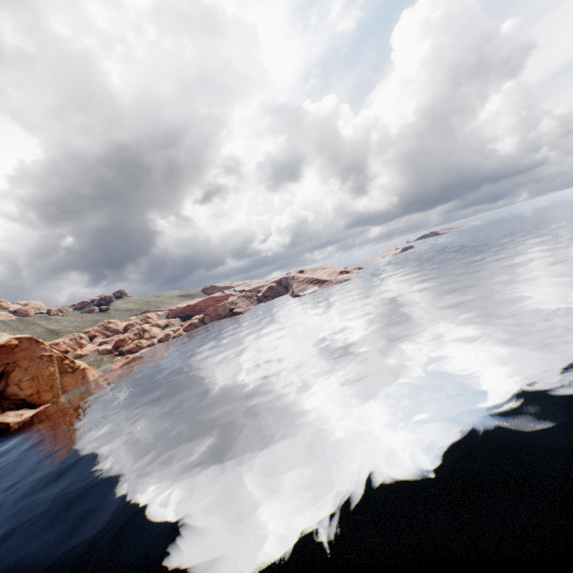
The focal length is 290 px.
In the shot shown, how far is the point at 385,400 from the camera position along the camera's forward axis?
95.9 feet

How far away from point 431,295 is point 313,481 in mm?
53102

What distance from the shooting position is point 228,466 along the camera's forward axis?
26531 millimetres

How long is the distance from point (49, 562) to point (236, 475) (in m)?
14.9

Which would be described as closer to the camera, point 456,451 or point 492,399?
point 456,451

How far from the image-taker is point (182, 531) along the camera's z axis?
68.8ft

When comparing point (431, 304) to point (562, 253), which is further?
point (562, 253)

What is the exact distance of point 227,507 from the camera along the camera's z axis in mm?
21875

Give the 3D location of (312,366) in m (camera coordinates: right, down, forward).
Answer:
(4.08, 12.37, 44.22)

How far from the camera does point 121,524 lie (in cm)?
2362

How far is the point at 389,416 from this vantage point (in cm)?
2652

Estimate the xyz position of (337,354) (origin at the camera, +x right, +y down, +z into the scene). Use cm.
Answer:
(827, 1085, 4600)

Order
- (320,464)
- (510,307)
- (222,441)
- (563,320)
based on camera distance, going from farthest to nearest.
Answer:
1. (510,307)
2. (563,320)
3. (222,441)
4. (320,464)

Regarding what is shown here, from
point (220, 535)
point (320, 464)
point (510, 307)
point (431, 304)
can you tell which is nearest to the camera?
point (220, 535)

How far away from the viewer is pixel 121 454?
3556 centimetres

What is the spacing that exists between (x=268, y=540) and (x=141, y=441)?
26208 mm

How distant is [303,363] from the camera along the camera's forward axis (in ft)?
154

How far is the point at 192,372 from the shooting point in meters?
61.7

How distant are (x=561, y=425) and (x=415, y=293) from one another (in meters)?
51.9

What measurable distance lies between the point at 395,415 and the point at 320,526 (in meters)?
12.0

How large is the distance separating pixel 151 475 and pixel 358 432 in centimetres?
2123

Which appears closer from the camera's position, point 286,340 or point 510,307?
point 510,307

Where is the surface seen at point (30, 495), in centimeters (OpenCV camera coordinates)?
(-2900, 2371, 3250)
